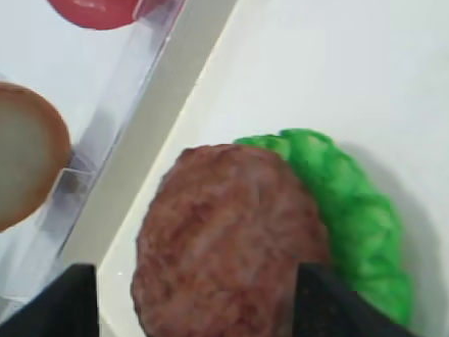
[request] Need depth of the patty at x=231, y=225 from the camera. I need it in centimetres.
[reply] 17.6
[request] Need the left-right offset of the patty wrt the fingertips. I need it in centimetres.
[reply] right by 1.3
